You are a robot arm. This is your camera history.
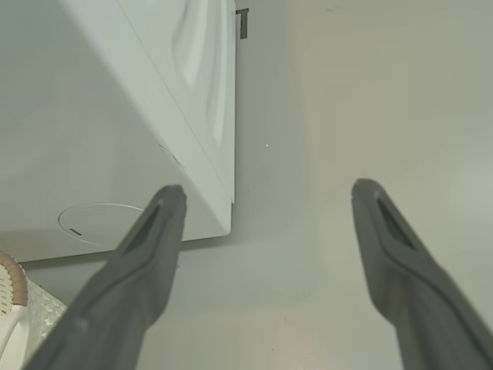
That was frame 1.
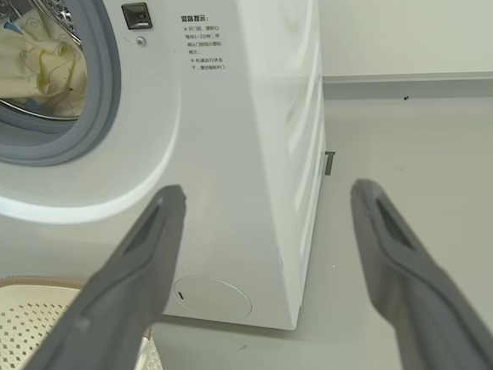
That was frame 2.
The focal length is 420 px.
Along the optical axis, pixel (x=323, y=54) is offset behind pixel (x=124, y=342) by 90.4 cm.
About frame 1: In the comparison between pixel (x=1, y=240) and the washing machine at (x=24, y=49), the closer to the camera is the washing machine at (x=24, y=49).
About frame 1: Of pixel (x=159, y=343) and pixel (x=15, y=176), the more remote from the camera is pixel (x=159, y=343).
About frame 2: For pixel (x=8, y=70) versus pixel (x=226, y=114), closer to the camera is pixel (x=226, y=114).
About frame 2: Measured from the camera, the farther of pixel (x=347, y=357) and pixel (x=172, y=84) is pixel (x=347, y=357).
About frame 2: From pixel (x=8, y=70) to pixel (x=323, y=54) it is 67.1 cm.
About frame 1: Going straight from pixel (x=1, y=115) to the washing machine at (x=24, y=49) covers 7.2 cm.
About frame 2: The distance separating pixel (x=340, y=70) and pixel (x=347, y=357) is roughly 66.1 cm.
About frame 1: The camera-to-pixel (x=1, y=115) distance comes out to 29.1 cm.
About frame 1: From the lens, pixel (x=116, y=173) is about 36.0 cm away.
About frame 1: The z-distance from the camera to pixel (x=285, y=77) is 61.8 cm.
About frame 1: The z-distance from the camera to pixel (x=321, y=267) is 46.2 cm.
